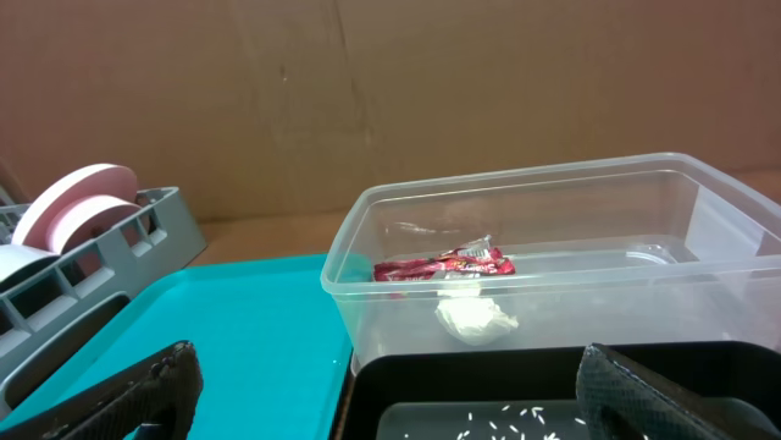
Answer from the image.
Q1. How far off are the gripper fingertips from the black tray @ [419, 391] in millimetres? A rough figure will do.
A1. roughly 223 millimeters

